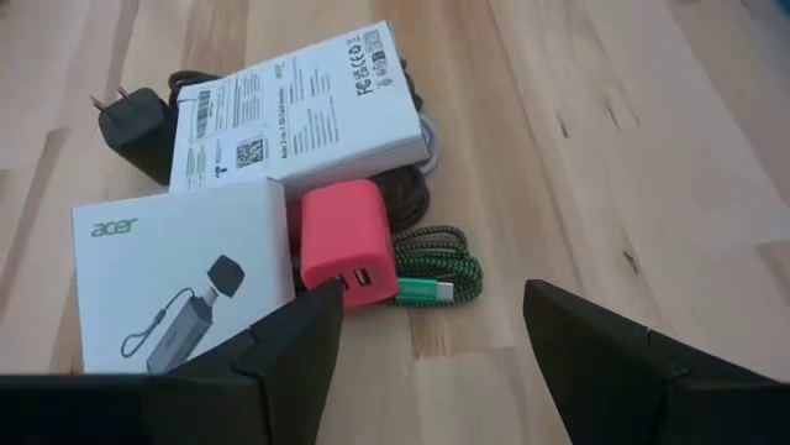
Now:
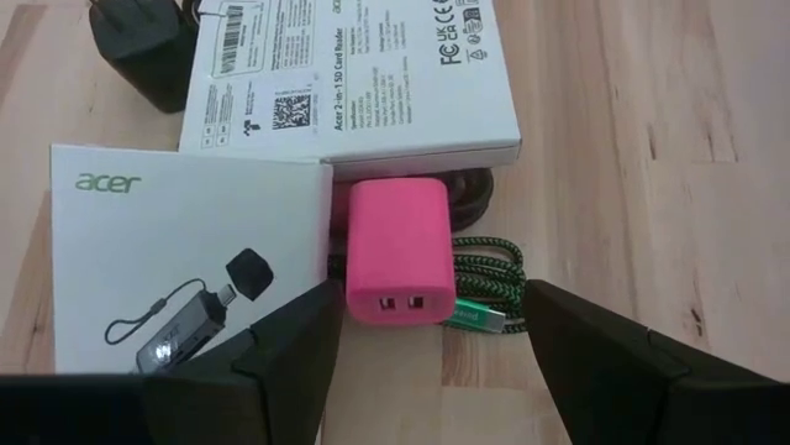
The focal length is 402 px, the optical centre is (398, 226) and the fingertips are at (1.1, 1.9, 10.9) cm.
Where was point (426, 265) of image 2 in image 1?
[361, 240]
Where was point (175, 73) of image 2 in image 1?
[164, 151]
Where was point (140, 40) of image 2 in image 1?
[135, 129]
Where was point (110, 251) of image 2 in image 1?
[120, 279]
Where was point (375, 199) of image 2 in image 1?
[319, 202]
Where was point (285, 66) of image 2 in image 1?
[243, 123]
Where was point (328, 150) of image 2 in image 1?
[278, 174]
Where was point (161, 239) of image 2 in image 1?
[156, 262]
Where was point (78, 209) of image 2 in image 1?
[95, 252]
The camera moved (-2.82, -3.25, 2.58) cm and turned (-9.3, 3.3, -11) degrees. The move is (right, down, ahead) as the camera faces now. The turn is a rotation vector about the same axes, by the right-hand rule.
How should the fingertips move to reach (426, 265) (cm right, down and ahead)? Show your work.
Same point in image 1: (361, 240)
Lens distortion: small
Corrected for the turn = (361, 240) rotated by (9.3, -3.3, 11) degrees = (341, 165)
Disparity in y = 165 - 265 = -100 px
Pixels from centre = 165 - 226 = -61 px
Depth = (focal length · move down - pixels from centre · move ahead) / disparity = (402 · (-3.25) - (-61) · 2.58) / (-100) = (-1306.5 - (-157.38)) / (-100) = -1149.12 / (-100) = 11.5 cm
Right of the camera = (x - centre x) · depth / focal length = (426 - 398) · 11.5 / 402 = 0.8 cm
Down from the camera = (y - centre y) · depth / focal length = (265 - 226) · 11.5 / 402 = 1.1 cm
From the fingertips = (right, down, depth) - fingertips = (0.8, 1.1, 11.5) - (1.1, 1.9, 10.9) = (-0.3, -0.8, 0.6) cm
Between the fingers? maybe
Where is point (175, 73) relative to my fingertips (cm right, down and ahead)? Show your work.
Same point in image 1: (164, 151)
Lens distortion: small
Corrected for the turn = (164, 151) rotated by (9.3, -3.3, 11) degrees = (145, 26)
Disparity in y = 26 - 73 = -47 px
Pixels from centre = 26 - 226 = -200 px
Depth = (focal length · move down - pixels from centre · move ahead) / disparity = (402 · (-3.25) - (-200) · 2.58) / (-47) = (-1306.5 - (-516)) / (-47) = -790.5 / (-47) = 16.8 cm
Right of the camera = (x - centre x) · depth / focal length = (175 - 398) · 16.8 / 402 = -9.3 cm
Down from the camera = (y - centre y) · depth / focal length = (73 - 226) · 16.8 / 402 = -6.4 cm
From the fingertips = (right, down, depth) - fingertips = (-9.3, -6.4, 16.8) - (1.1, 1.9, 10.9) = (-10.4, -8.3, 5.9) cm
Between the fingers? no
